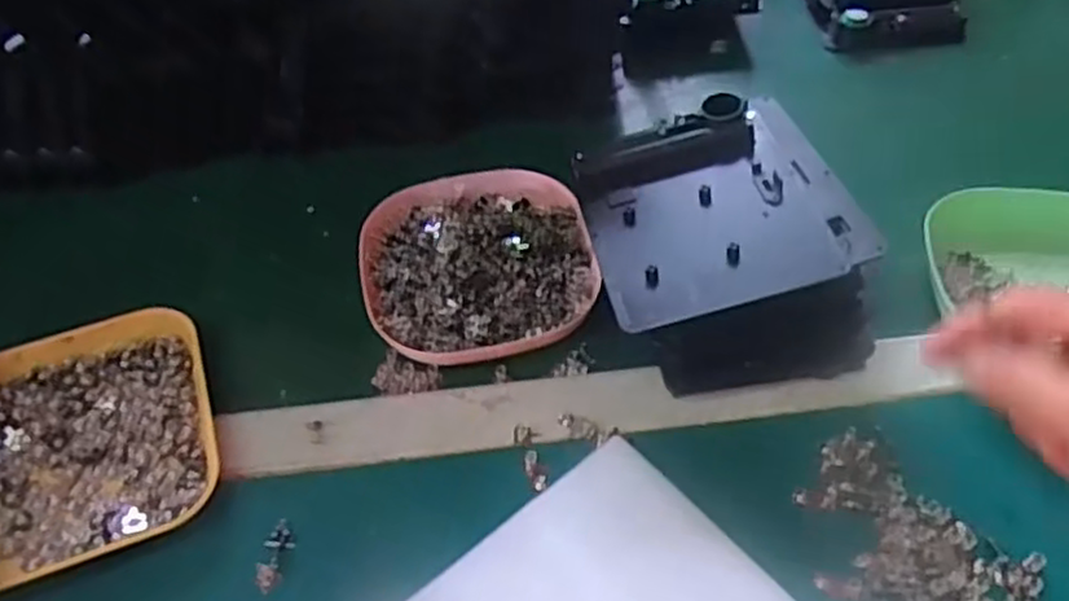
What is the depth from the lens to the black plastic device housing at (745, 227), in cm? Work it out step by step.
Edges: (605, 291), (867, 214)
Real span across the view ~ 14.1 cm
Span in pixels = sqrt((867 - 605)**2 + (291 - 214)**2) = 273 px
Focal length ~ 840 px
Depth = focal length * real span / span in pixels = 840 * 14.1 / 273 = 43.4 cm
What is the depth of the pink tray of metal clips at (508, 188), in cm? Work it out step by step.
Edges: (358, 267), (600, 268)
Real span across the view ~ 14.4 cm
Span in pixels = sqrt((600 - 358)**2 + (268 - 267)**2) = 242 px
Depth = focal length * real span / span in pixels = 840 * 14.4 / 242 = 50.0 cm
